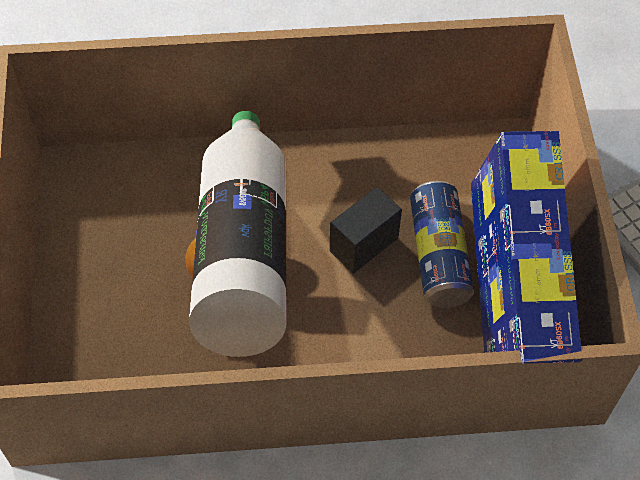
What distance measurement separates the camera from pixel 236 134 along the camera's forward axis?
118.6 cm

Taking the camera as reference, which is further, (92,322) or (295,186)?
(295,186)

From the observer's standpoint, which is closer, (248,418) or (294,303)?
(248,418)

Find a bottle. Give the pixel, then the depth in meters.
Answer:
(240, 243), 1.060 meters

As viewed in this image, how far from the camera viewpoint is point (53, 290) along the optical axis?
124.8 centimetres

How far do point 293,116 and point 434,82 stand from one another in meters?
0.167

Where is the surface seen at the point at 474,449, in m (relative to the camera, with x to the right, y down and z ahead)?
(0.156, 0.211, 1.163)

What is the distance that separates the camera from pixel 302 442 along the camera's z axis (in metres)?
1.154

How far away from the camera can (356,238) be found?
121.2cm

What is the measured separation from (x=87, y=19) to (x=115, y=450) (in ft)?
1.917

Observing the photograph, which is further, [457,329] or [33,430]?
[457,329]

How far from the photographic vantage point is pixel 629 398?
1192 millimetres

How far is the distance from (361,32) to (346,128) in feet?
0.549

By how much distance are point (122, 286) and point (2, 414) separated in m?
0.251

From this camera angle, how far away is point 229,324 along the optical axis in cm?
104.5

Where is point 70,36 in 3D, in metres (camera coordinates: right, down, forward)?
(-0.310, -0.253, 1.434)

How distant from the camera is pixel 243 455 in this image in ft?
3.798

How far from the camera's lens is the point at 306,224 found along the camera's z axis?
4.242ft
